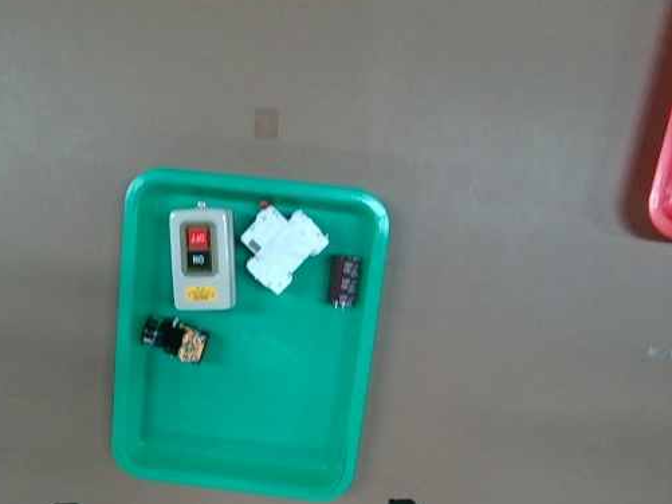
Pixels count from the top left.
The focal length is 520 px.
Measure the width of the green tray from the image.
Approximately 263 mm.
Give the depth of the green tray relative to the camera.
Close to 580 mm.
